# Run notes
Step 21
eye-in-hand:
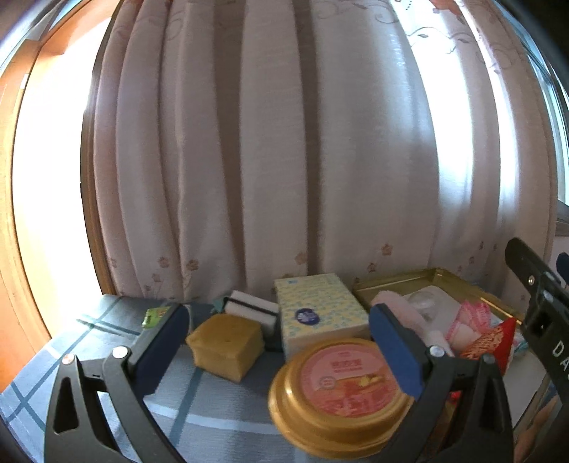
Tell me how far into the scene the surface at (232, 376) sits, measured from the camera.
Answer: around 182 mm
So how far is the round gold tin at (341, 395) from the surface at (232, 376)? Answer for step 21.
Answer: around 113 mm
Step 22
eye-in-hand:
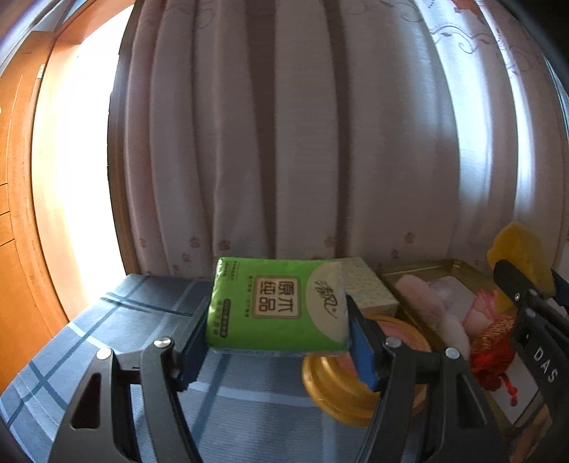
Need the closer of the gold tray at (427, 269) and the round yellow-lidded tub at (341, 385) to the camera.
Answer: the round yellow-lidded tub
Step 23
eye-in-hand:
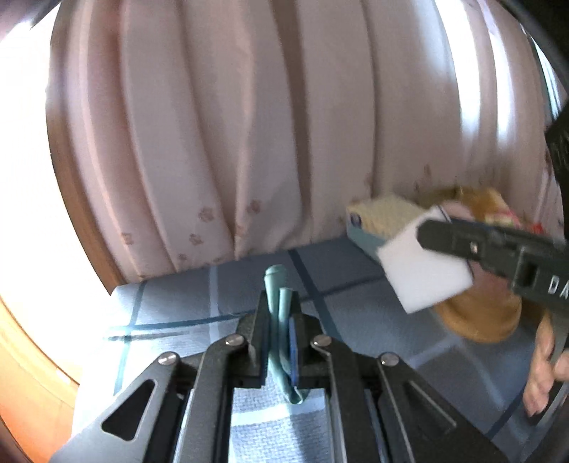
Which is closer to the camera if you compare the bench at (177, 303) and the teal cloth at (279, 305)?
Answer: the teal cloth
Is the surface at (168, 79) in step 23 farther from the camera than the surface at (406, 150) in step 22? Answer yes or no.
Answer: no
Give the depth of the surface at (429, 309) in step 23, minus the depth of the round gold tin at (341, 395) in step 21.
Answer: 53 mm
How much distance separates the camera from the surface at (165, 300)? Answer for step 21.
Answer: around 324 mm
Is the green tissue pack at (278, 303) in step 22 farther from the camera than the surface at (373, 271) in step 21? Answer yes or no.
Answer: no
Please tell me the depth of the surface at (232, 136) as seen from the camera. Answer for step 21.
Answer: around 253 mm
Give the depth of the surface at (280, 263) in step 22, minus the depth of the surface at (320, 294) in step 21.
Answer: -141 mm
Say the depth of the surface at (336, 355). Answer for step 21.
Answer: around 158 mm
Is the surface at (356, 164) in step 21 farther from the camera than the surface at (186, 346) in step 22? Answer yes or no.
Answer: yes
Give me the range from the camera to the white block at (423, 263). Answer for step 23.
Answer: around 108 mm
